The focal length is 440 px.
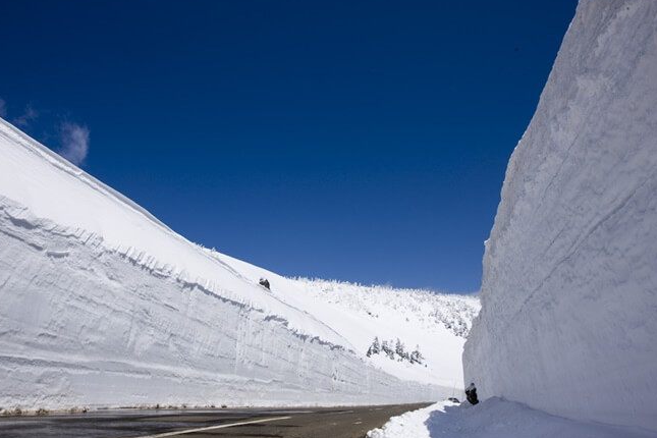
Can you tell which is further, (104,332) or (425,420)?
(104,332)

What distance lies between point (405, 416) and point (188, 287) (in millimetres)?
12833

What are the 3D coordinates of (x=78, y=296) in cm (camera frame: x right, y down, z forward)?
(-878, 274, 1483)

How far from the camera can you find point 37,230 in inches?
542

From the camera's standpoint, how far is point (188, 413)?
14484 mm

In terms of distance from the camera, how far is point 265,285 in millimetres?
39942

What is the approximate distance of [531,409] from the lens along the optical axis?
7.91m

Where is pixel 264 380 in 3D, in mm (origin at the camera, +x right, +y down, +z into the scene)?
(-3930, 9815, 26347)

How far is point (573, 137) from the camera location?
6.68 m

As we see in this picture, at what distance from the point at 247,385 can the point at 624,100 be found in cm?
2360

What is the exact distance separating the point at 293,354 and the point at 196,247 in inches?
397

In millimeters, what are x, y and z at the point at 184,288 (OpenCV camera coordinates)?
(-7107, 3449, 21263)

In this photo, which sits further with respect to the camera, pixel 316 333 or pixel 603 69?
pixel 316 333

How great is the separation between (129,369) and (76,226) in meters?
5.82

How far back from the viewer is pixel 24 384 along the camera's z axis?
11.9 m

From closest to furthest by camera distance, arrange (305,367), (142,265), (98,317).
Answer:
1. (98,317)
2. (142,265)
3. (305,367)

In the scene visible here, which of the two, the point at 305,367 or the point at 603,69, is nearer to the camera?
the point at 603,69

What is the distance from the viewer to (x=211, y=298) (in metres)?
23.1

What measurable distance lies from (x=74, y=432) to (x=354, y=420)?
28.9 ft

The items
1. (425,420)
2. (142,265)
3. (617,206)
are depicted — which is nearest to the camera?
(617,206)

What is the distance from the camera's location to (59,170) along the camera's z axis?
67.5 ft

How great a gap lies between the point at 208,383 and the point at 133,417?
10.4 metres

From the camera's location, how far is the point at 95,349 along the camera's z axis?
15.0 metres
